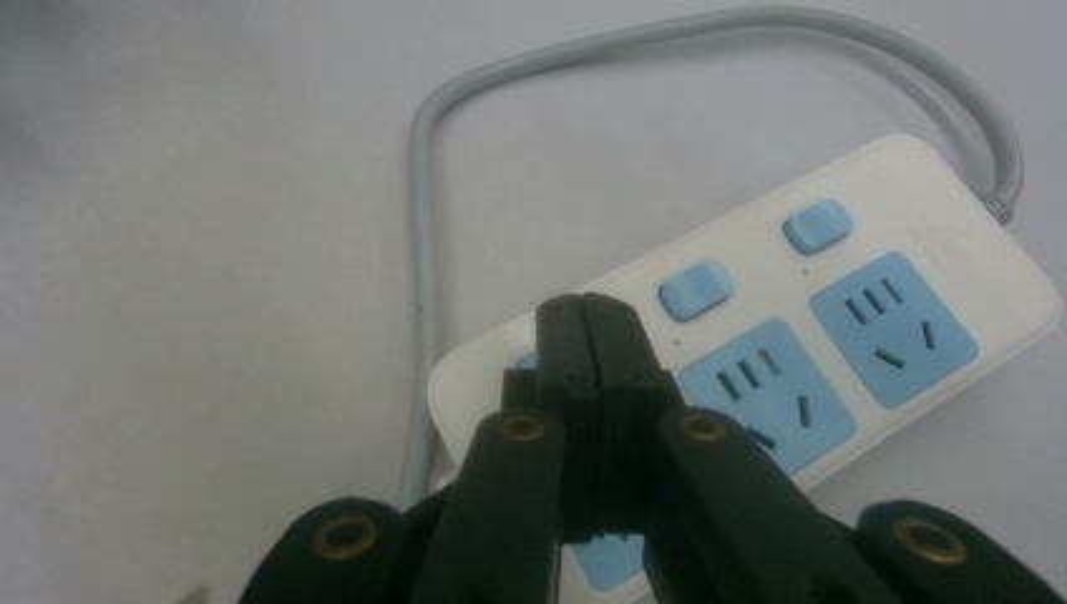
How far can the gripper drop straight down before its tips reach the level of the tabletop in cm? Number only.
5.6

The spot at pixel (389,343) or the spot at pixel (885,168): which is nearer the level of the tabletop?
spot at pixel (389,343)

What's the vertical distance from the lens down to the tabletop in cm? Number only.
16.4

